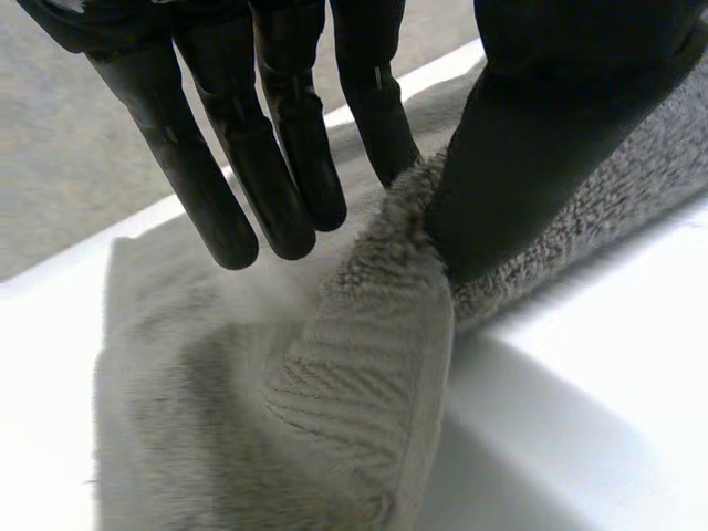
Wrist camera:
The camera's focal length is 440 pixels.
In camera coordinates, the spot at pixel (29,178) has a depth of 53.6 centimeters.
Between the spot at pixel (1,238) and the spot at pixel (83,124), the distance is 17.5 centimeters.
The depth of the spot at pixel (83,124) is 54.8 centimeters.
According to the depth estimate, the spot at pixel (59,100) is 53.0 centimeters from the camera.
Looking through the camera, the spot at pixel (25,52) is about 50.3 centimeters away.
